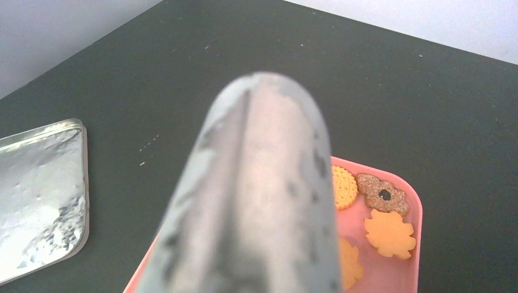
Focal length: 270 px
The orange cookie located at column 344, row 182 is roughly 2.2 cm across.
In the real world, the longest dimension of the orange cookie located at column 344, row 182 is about 3.9 cm.
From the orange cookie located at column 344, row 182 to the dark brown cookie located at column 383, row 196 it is 3.9 cm.
